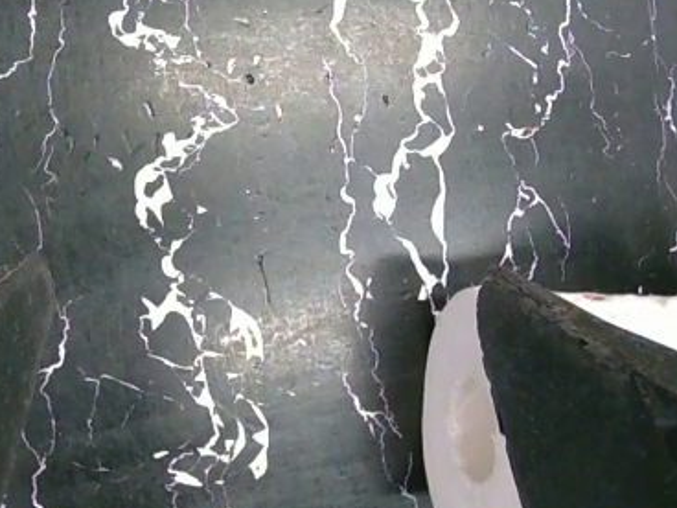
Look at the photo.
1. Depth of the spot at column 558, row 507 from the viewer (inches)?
4.5 inches
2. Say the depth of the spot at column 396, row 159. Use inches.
13.2 inches
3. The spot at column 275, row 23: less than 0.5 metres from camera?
Yep
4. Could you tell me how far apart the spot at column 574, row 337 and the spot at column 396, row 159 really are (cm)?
23.6 centimetres
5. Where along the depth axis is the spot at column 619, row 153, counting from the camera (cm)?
36.8 centimetres
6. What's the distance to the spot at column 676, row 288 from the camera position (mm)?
385 millimetres
